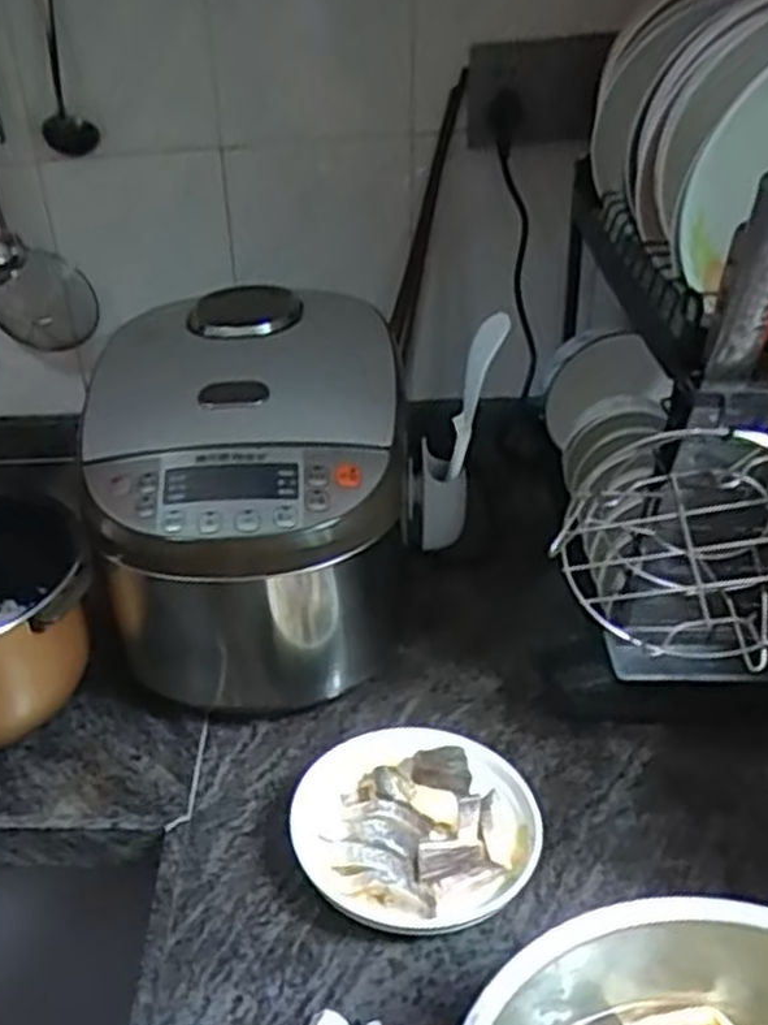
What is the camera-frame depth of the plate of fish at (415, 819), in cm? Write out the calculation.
Edge pixels: (289, 830), (544, 830)
Real size across the line of sight ~ 18.2 cm
Size in the image = 544 - 289 = 255 px
Focal length ~ 930 px
Distance from the camera = focal length * real size / size in the image = 930 * 18.2 / 255 = 66.4 cm
